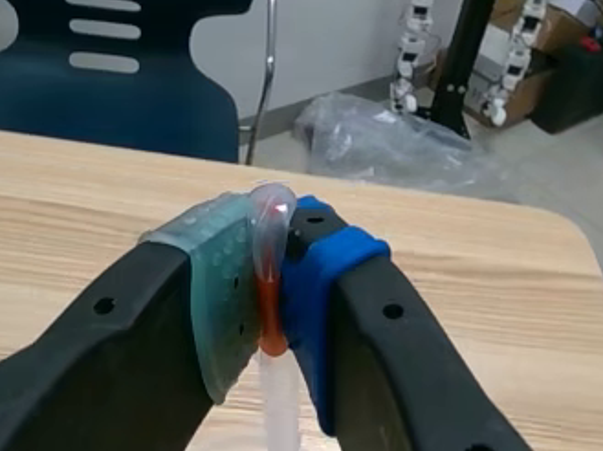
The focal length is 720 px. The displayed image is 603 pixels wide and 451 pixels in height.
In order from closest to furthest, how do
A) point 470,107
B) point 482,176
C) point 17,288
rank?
point 17,288, point 482,176, point 470,107

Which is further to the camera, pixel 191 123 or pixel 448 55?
pixel 448 55

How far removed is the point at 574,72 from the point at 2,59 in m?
1.46

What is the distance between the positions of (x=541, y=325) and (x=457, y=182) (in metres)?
1.20

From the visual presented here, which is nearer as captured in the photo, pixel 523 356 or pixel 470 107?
pixel 523 356

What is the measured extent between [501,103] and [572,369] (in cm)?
148.9

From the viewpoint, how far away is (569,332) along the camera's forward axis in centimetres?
48.0

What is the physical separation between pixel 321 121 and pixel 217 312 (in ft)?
5.49

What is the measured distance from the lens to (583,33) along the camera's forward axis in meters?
1.96

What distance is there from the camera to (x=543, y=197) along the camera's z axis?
1.79 m

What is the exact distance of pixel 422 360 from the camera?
79 millimetres

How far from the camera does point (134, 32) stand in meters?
1.16

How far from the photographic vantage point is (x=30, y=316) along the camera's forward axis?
43.3 centimetres

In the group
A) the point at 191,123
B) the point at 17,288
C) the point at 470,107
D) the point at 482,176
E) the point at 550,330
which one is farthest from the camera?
the point at 470,107

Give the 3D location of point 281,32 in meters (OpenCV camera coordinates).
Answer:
(-0.045, -0.443, 1.637)

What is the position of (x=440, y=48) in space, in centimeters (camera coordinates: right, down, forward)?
(37.1, -47.0, 187.8)

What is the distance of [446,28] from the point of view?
1.85m

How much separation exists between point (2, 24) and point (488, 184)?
1069mm

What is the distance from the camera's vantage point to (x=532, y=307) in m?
0.49

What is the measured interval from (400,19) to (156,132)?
97.4 centimetres

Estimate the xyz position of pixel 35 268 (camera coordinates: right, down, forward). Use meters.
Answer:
(-0.166, 0.027, 0.459)

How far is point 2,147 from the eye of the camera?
0.54 m

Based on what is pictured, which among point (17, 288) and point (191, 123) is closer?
point (17, 288)
